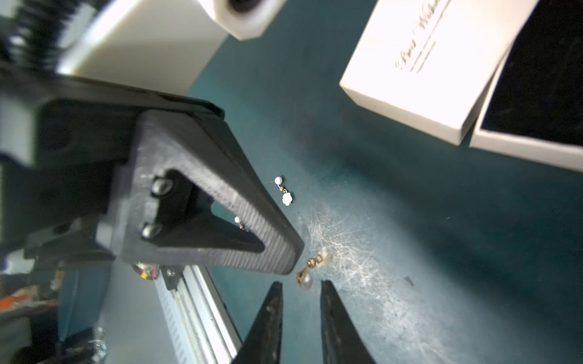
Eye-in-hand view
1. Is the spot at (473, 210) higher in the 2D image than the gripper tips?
Yes
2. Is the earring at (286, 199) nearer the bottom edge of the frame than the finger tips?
No
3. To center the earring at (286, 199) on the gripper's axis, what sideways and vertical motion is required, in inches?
Left 0.4 inches, then down 0.9 inches
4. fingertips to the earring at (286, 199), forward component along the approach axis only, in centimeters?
11.6 centimeters
